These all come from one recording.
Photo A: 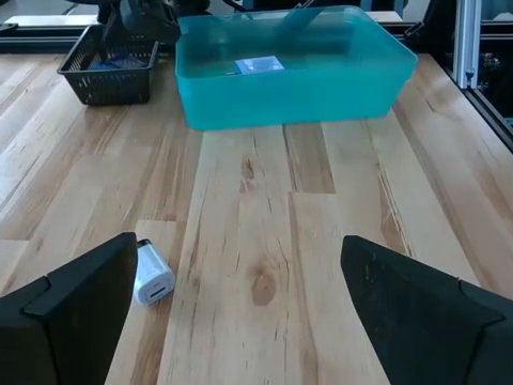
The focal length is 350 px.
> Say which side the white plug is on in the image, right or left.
left
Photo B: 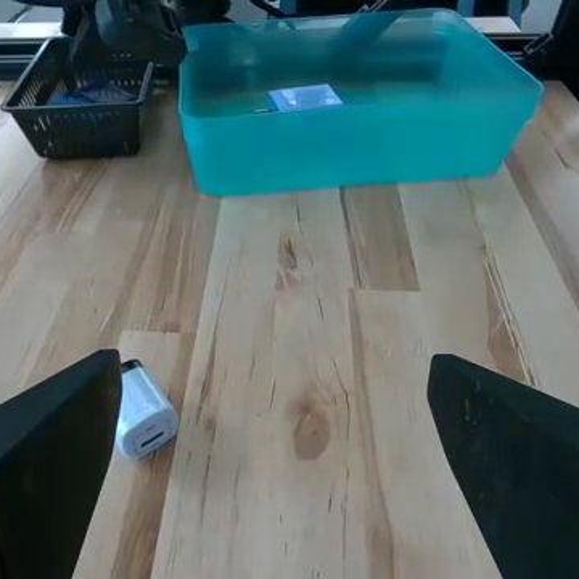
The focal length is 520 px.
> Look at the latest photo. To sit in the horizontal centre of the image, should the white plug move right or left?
right
